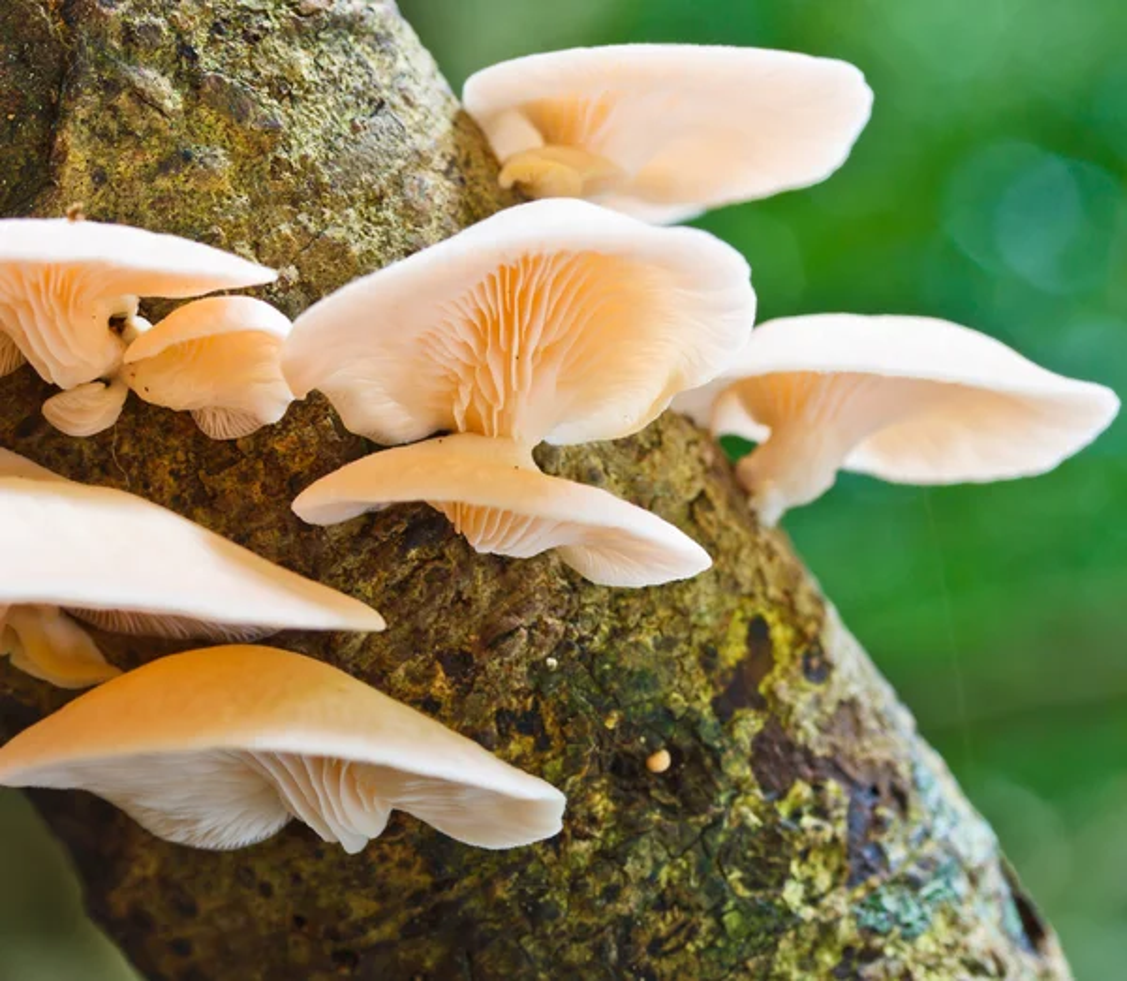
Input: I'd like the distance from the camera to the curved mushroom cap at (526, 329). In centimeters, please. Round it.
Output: 16 centimeters
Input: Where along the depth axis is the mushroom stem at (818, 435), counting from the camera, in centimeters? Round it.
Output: 21 centimeters
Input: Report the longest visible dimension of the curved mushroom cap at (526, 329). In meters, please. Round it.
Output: 0.05 meters
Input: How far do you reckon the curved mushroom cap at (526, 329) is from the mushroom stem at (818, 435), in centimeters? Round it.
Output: 6 centimeters
